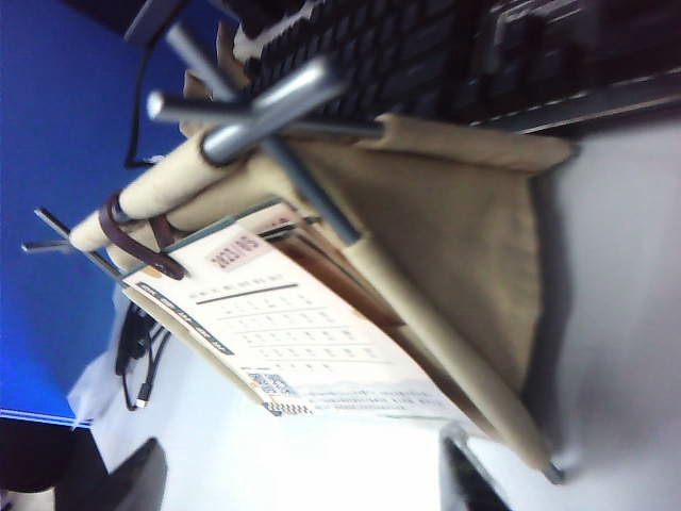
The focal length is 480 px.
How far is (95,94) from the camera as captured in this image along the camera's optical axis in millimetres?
602

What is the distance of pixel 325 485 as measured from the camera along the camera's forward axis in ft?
0.87

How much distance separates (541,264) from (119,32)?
1.184ft

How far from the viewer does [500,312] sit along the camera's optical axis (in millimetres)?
165

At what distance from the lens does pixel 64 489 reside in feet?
5.13

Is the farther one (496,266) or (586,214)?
(586,214)

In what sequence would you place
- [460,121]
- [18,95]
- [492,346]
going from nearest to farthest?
[492,346]
[460,121]
[18,95]

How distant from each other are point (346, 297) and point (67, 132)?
572 mm

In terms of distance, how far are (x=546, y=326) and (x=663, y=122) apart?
9.1 cm

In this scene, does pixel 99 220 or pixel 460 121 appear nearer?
pixel 99 220

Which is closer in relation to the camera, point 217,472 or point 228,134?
point 228,134

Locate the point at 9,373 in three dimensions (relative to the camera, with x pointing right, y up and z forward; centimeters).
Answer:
(-40.1, -14.2, 57.6)

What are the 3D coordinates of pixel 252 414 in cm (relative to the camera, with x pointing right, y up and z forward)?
(-6.6, -11.3, 34.1)

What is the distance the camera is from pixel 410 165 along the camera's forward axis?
15.1cm

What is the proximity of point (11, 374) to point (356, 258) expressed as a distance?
2.039 ft

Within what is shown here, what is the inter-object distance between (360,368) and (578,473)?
0.08 m

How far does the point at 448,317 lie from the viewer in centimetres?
14.9

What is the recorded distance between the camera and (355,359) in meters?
0.18

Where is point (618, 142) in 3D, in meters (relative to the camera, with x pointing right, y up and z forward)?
(0.112, 0.046, 0.200)

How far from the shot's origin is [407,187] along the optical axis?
0.487 ft

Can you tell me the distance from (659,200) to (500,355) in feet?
0.28

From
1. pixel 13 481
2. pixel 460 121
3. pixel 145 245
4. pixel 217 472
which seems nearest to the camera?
pixel 145 245

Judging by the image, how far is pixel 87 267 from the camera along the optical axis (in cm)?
61.7
